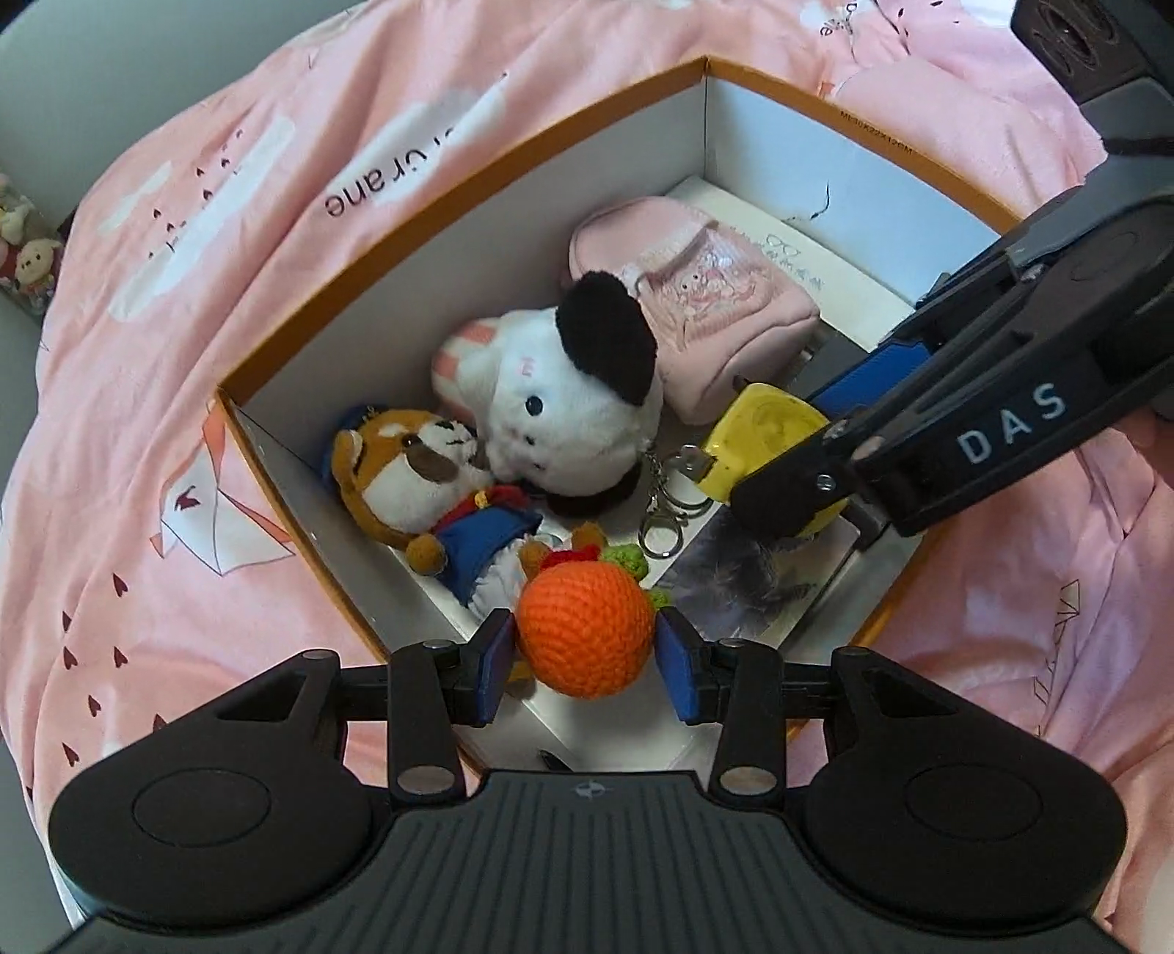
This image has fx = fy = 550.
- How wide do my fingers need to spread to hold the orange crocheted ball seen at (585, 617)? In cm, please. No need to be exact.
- About 3 centimetres.
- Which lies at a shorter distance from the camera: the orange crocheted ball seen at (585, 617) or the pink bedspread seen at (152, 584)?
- The orange crocheted ball.
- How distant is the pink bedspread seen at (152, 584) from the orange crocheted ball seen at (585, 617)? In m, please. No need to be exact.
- About 0.25 metres.
